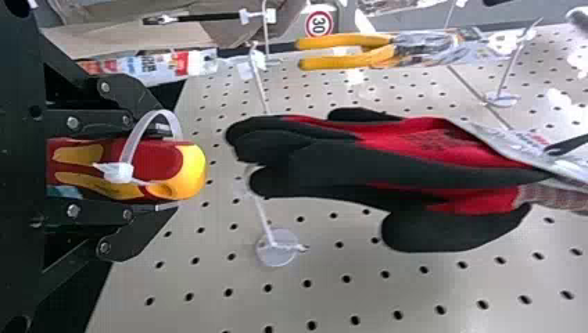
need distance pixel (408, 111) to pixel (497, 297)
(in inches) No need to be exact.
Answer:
9 inches
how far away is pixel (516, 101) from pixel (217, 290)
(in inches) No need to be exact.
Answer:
16 inches
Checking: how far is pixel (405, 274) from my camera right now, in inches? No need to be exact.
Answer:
9 inches
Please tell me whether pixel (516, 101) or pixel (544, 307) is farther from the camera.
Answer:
pixel (516, 101)
